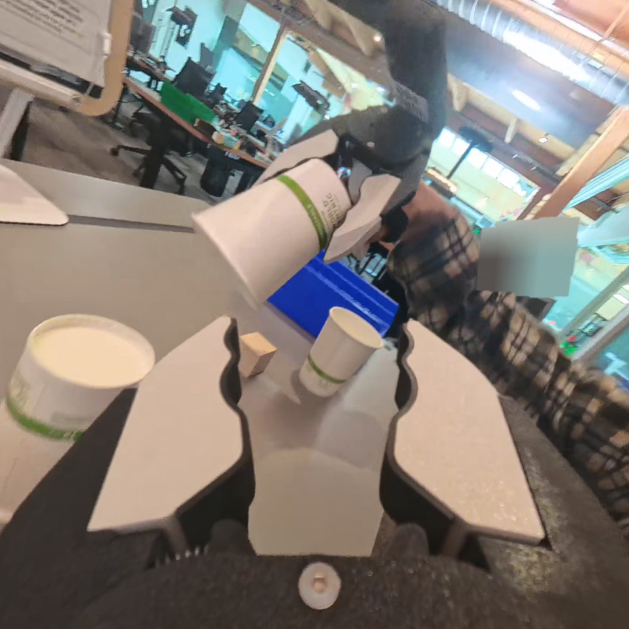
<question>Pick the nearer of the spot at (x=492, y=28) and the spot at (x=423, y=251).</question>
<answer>The spot at (x=423, y=251).</answer>
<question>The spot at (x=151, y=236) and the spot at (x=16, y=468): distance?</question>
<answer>~505 millimeters.</answer>
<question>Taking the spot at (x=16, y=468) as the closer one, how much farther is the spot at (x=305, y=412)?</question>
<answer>~254 millimeters.</answer>
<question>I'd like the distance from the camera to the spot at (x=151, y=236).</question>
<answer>~632 millimeters.</answer>
